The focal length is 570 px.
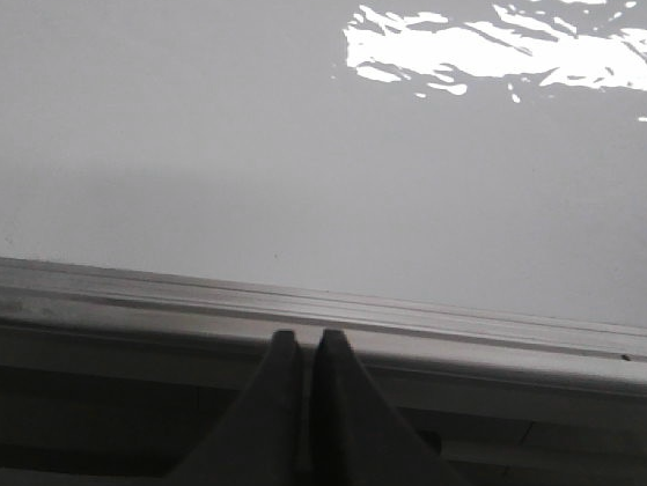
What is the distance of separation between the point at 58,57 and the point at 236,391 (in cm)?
12.4

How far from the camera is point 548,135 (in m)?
0.194

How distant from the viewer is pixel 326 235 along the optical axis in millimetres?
187

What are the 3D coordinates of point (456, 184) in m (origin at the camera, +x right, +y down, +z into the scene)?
(0.044, -0.020, 0.190)

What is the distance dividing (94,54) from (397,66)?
102 millimetres

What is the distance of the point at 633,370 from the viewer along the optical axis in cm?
18.7

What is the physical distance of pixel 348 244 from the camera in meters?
0.187

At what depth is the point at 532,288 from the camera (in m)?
0.190

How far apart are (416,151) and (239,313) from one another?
0.259 ft

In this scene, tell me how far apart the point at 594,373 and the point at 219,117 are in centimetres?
14.6

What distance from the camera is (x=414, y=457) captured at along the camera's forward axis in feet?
0.243

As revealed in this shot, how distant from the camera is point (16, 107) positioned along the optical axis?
0.184m

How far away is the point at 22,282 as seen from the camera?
17.6cm

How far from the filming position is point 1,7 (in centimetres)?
18.5

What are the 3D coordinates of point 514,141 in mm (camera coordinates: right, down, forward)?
(64, -34, 193)

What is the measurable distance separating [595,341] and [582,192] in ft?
0.159

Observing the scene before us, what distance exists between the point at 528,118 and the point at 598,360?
3.21 inches

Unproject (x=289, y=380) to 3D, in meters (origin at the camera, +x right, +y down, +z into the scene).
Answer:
(-0.005, 0.022, 0.092)

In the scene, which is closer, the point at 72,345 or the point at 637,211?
the point at 72,345
